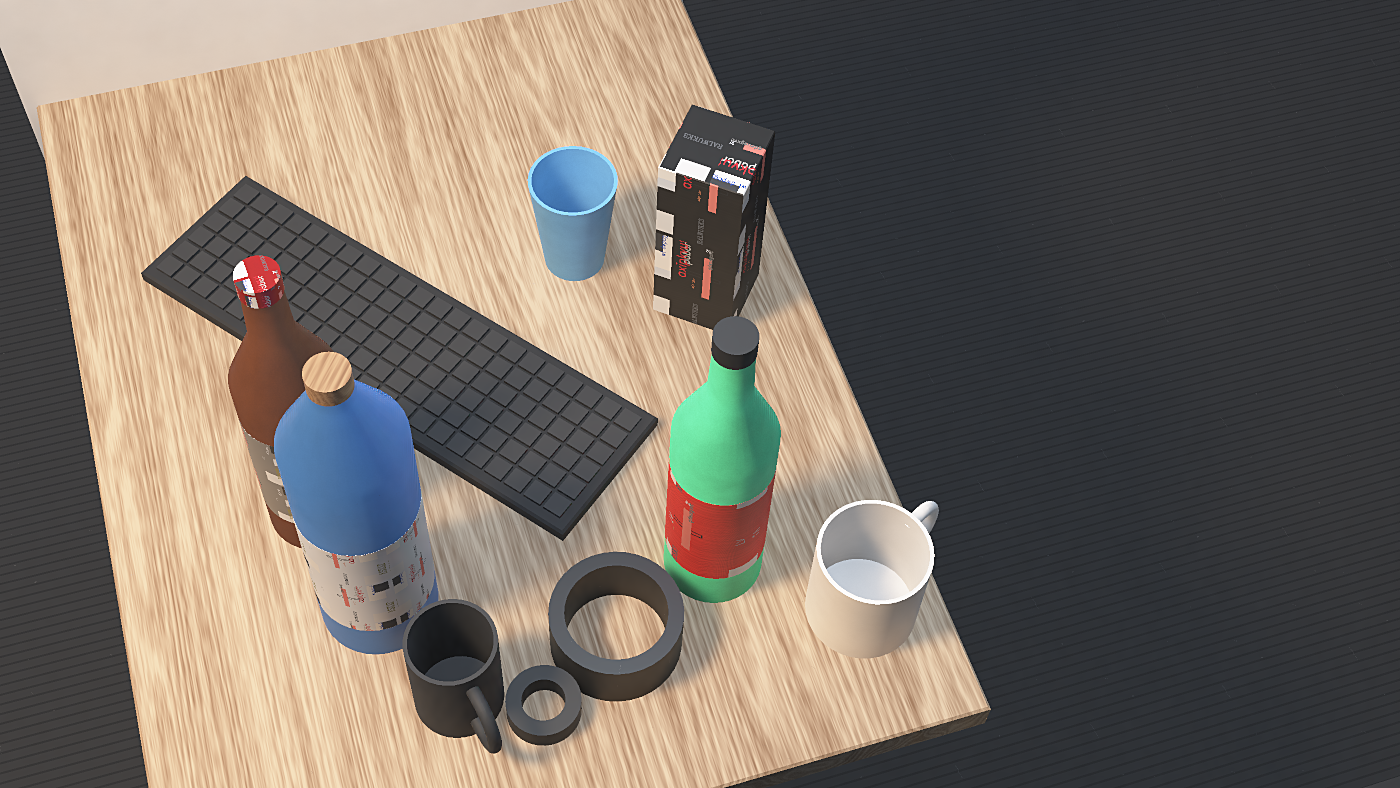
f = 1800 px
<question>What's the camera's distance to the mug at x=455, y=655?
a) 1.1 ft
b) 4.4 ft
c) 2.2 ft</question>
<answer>b</answer>
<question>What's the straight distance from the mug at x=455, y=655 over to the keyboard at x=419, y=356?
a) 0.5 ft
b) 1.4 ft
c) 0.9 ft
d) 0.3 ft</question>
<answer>c</answer>
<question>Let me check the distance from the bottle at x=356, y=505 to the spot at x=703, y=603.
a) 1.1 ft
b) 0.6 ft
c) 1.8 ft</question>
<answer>a</answer>
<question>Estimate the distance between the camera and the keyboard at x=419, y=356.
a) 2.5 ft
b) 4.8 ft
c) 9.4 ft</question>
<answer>b</answer>
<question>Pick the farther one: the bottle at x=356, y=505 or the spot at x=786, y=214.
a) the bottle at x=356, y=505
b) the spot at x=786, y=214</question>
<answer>b</answer>
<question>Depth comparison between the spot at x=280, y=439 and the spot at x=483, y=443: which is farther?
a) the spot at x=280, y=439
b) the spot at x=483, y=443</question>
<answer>b</answer>
